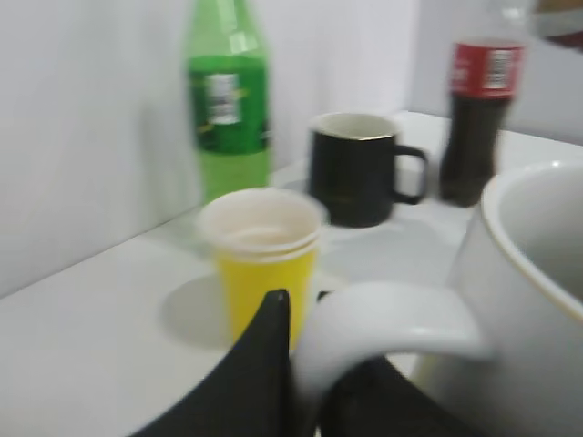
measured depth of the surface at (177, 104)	39.1 centimetres
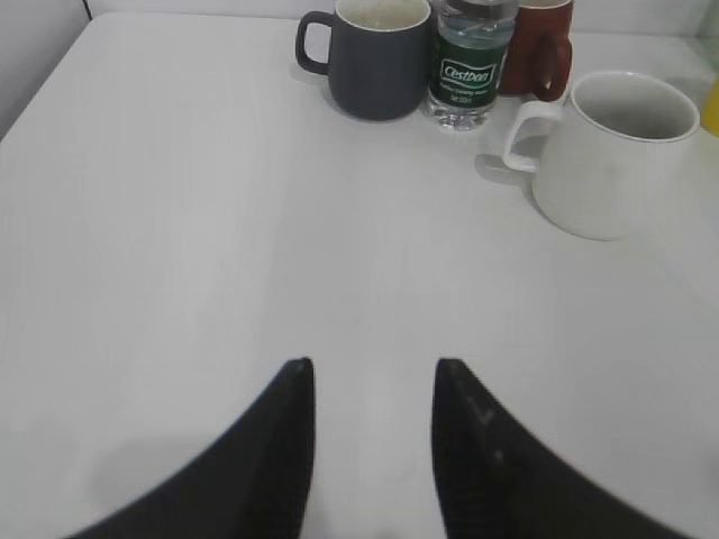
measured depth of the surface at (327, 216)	40.4 centimetres
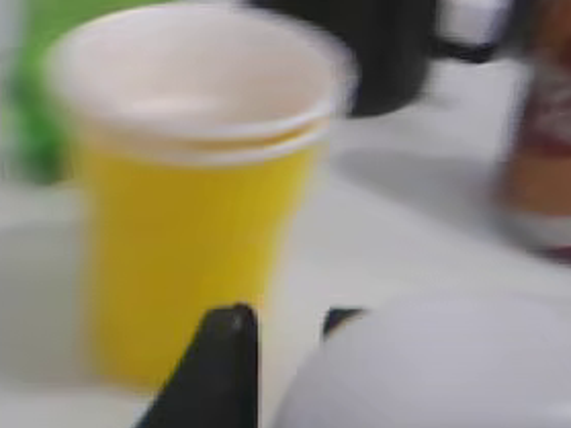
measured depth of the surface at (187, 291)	25.1 centimetres
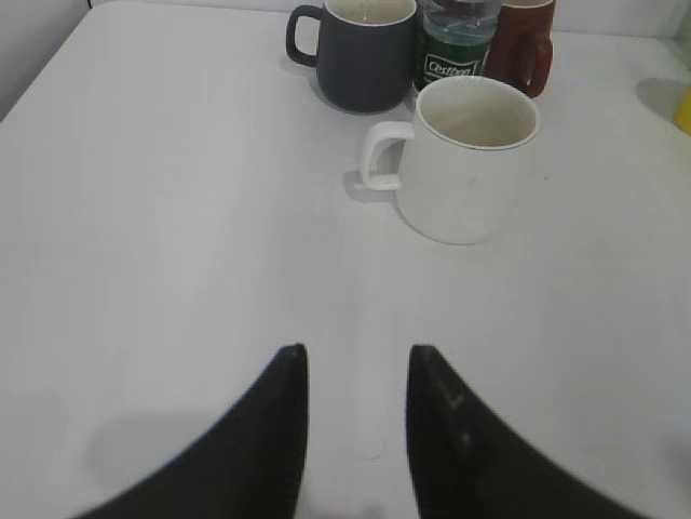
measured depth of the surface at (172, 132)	45.3 centimetres
